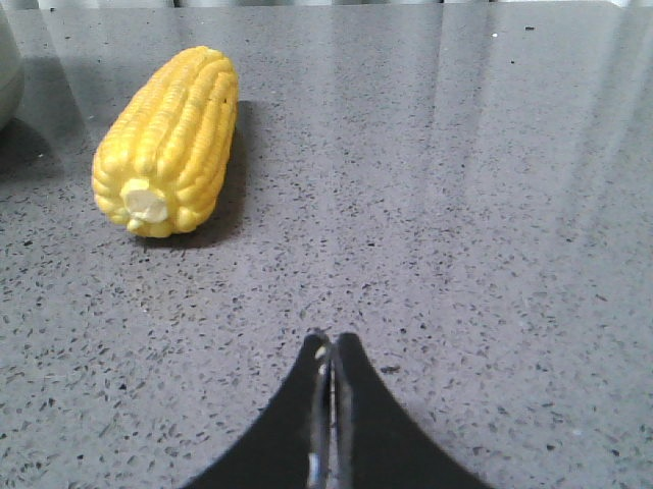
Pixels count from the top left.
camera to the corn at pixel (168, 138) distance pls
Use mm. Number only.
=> 201
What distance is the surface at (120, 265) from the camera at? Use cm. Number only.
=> 20.9
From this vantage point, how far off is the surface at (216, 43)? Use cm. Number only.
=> 45.7
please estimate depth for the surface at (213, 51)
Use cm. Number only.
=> 30.3
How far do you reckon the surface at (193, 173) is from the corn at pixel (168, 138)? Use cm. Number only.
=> 1.8
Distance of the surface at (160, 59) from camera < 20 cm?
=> no
